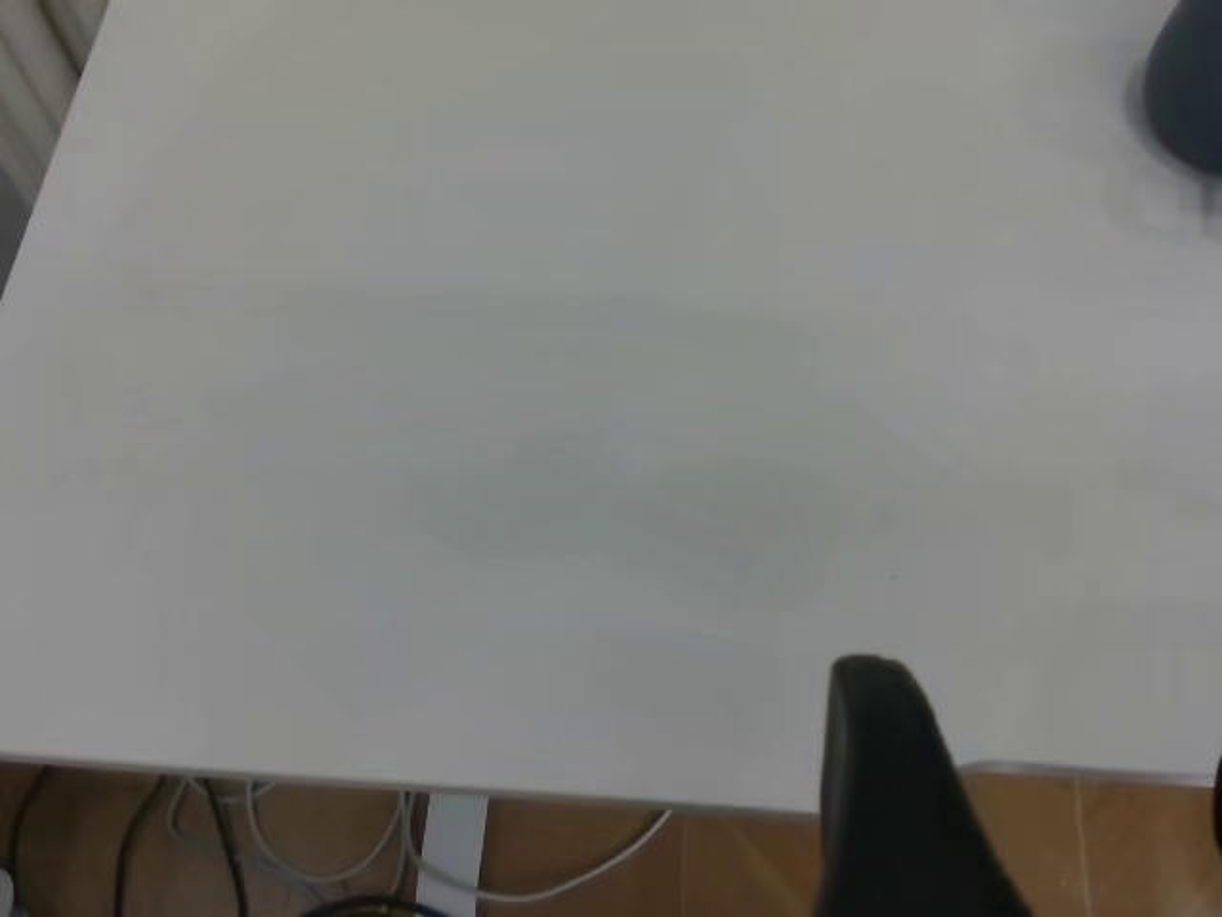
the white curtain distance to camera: 65.1 centimetres
